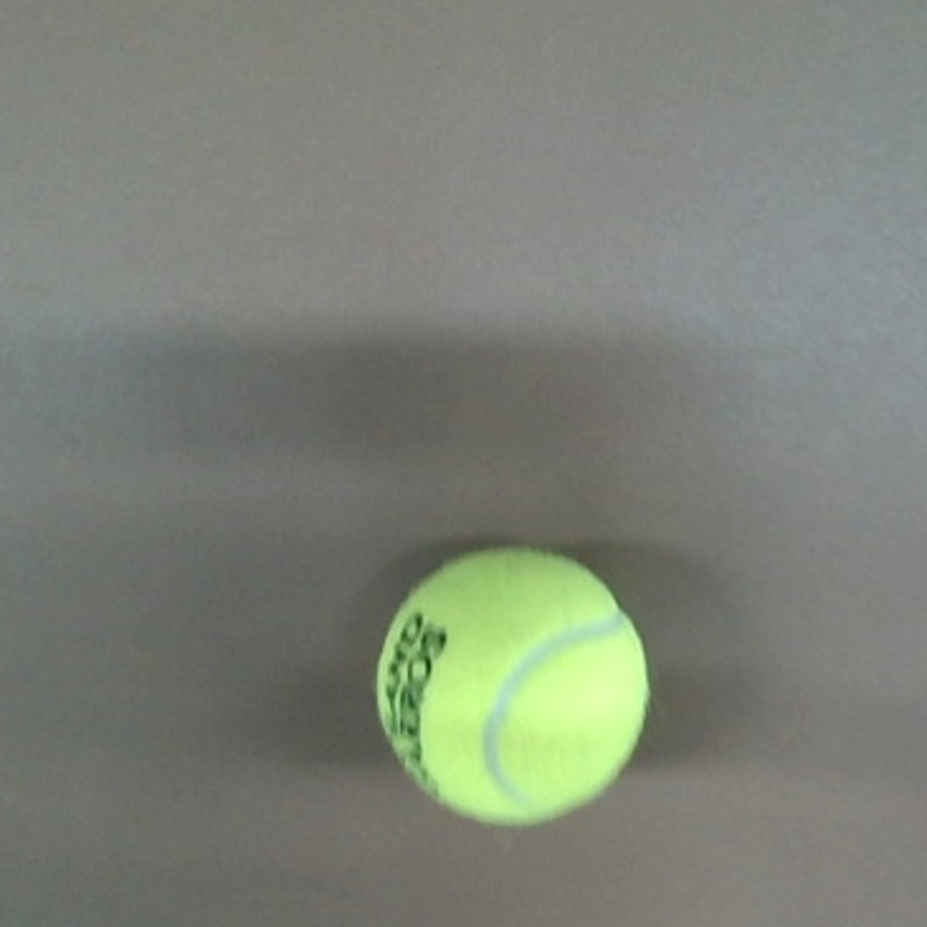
The camera sees the tennis ball at a depth of 8 inches.
